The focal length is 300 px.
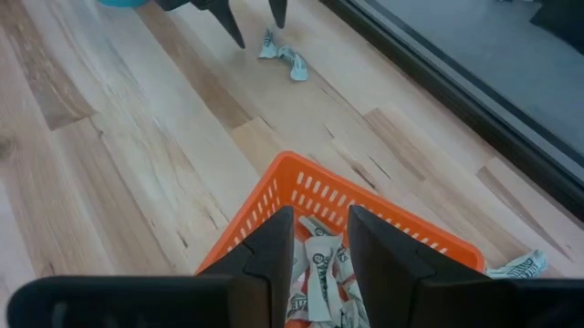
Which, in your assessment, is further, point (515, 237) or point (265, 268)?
point (515, 237)

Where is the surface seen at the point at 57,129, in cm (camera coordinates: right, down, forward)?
(-21.4, -3.3, 26.7)

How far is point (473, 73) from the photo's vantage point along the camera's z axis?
1.766 meters

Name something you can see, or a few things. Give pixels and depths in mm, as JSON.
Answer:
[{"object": "orange bin", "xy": [273, 190], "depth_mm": 218}]

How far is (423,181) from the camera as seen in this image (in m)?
0.284

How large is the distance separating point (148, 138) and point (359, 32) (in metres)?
0.289

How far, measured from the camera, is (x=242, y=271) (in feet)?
0.200

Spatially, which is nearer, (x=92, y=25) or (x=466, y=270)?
(x=466, y=270)

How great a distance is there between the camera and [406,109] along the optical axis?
1.081ft

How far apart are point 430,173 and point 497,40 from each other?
87.42 inches

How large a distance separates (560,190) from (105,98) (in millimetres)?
454

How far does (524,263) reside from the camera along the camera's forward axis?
0.241 metres

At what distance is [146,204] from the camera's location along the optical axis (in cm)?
24.2

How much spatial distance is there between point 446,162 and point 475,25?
2.246 metres

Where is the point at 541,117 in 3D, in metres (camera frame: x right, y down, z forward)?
(1.383, -0.272, 1.638)

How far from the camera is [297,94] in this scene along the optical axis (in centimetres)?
32.2

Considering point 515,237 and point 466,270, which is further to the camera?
point 515,237

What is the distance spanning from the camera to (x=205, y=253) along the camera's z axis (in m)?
0.228
